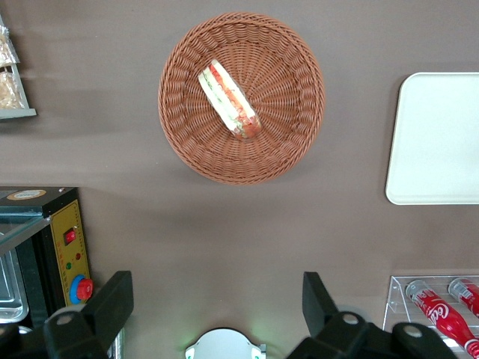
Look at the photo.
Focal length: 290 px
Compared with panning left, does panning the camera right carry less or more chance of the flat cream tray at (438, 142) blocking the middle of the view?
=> more
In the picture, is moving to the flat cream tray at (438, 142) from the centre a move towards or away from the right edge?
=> towards
